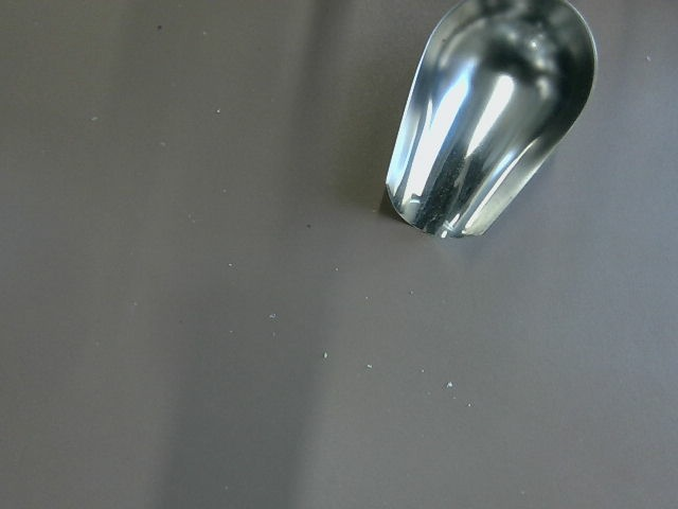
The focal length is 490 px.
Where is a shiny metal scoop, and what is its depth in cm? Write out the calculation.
Location: (488, 118)
Edges: (410, 87), (562, 138)
Span in the image = √((562 − 410)² + (138 − 87)²) = 160 px
True span ≈ 9.0 cm
Distance = focal length × true span ÷ span in the image = 490 × 9.0 ÷ 160 = 27.6 cm
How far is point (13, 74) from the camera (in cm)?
32.5
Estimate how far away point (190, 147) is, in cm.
31.9
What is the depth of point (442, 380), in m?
0.305
